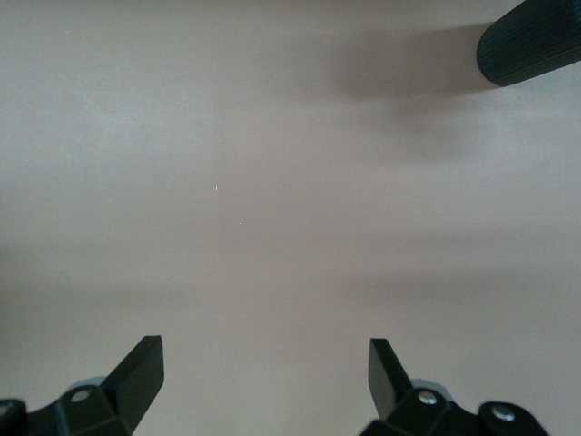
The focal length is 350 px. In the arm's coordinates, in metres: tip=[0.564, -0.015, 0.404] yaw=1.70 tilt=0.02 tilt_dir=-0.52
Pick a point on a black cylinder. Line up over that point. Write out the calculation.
Black cylinder: pixel (536, 40)
Spot straight below the gripper: (286, 223)
Gap right in the picture ≈ 0.282 m
Gap up in the picture ≈ 0.222 m
Picture right, in the arm's axes = (cos(yaw), sin(yaw)) = (cos(1.70), sin(1.70)) = (-0.129, 0.992)
Picture up, in the arm's axes = (-sin(yaw), cos(yaw)) = (-0.992, -0.129)
Move = gap right × picture right + gap up × picture up = 0.282 × (-0.129, 0.992) + 0.222 × (-0.992, -0.129) = (-0.257, 0.251) m
Goal = tip + move = (0.564, -0.015) + (-0.257, 0.251) = (0.307, 0.236) m
Length of the move = √((-0.257)² + 0.251²) = 0.359 m
Already lined up (within 0.02 m)? 0.359 ≥ 0.02, so no
